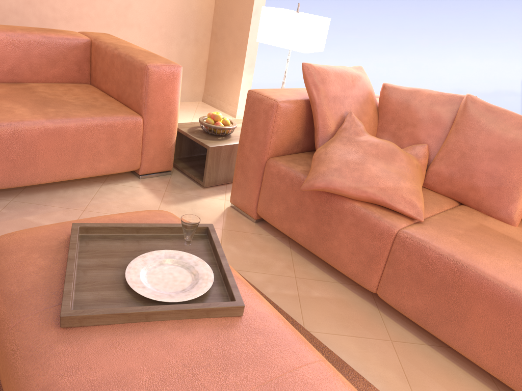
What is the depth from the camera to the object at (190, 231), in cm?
141.1
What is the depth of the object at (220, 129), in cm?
277.2
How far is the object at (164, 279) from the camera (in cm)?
124.9
